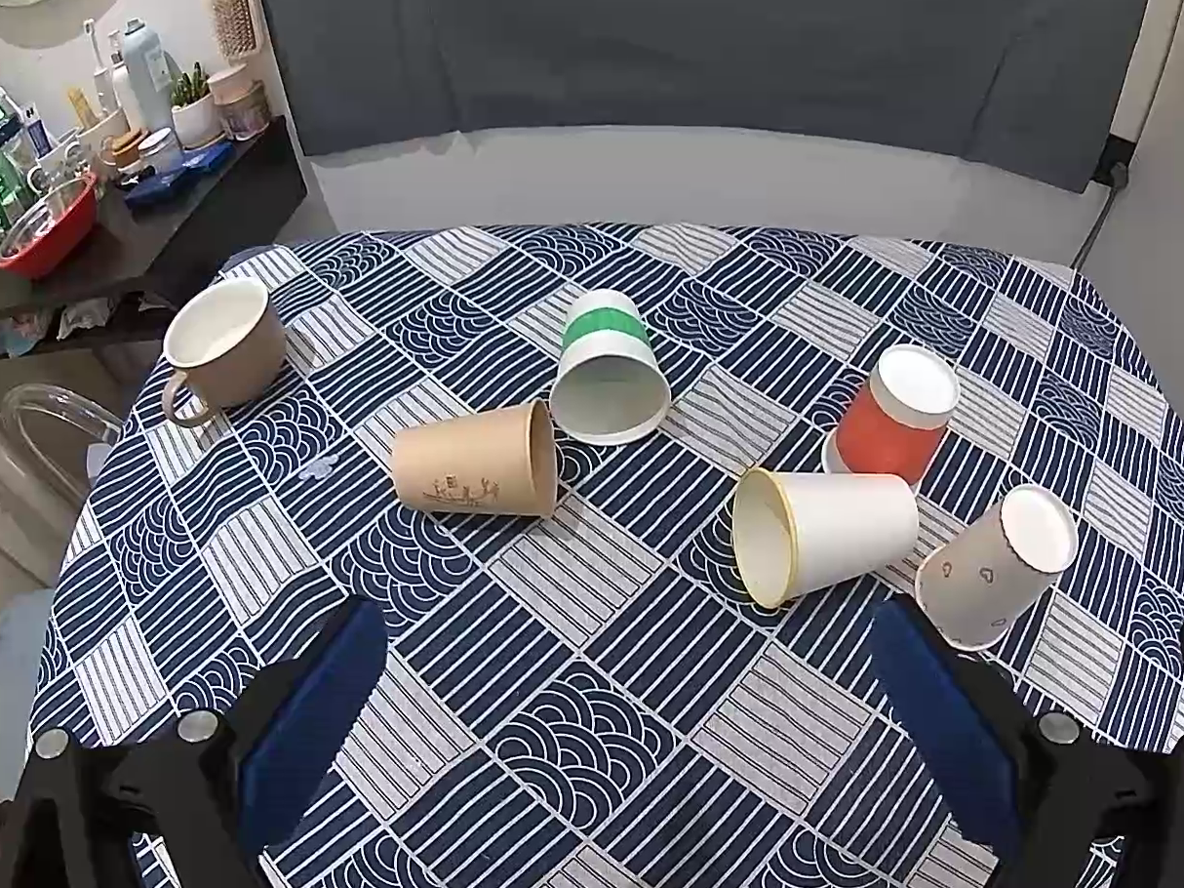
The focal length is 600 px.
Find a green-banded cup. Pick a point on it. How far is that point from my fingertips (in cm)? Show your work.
Where the fingertips would meet: pixel (623, 589), depth ≈ 13.1 cm
Green-banded cup: pixel (609, 374), depth ≈ 36.2 cm
Ahead = object depth − fingertip depth = 36.2 − 13.1 = 23.1 cm
Right of the fingertips ≈ -0.9 cm
Down from the fingertips ≈ -7.0 cm
Straight-line distance = √(ahead² + right² + down²) = √(23.1² + (-0.9)² + (-7.0)²) = 24.2 cm
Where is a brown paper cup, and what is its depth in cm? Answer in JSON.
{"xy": [477, 462], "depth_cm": 31.1}
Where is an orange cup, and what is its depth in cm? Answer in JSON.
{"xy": [896, 418], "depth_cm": 30.6}
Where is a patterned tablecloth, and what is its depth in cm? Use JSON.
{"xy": [628, 676], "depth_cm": 29.6}
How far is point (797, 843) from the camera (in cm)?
23.8
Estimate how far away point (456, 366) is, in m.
0.428
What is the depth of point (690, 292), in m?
0.478
